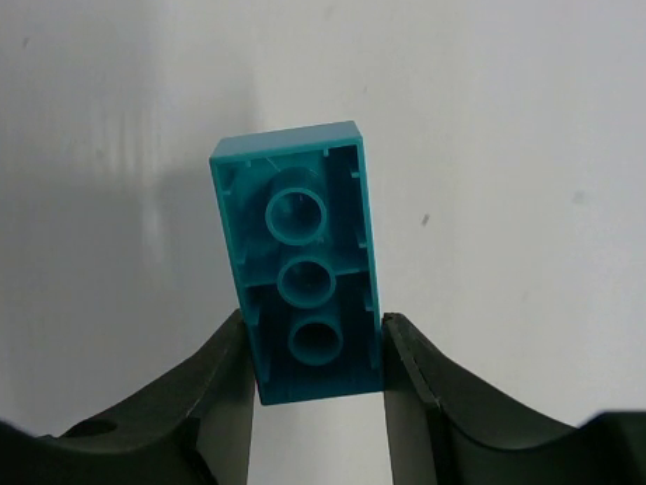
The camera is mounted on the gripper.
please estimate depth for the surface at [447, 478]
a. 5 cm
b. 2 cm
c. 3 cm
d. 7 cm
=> d.
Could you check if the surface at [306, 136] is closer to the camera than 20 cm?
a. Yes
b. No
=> a.
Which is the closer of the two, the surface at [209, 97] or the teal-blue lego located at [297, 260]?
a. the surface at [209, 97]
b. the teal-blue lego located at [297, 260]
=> b.
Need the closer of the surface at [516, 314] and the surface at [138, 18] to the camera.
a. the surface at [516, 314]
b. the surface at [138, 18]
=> b.
